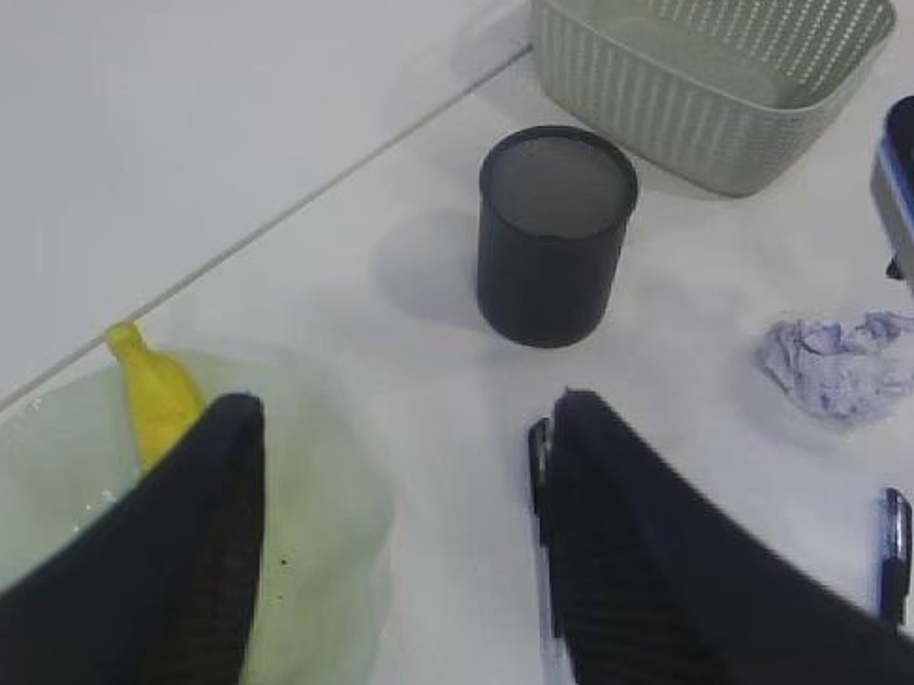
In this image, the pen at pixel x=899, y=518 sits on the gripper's right.
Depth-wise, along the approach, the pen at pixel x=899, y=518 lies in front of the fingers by 11 inches.
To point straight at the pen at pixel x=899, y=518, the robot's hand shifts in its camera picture down.
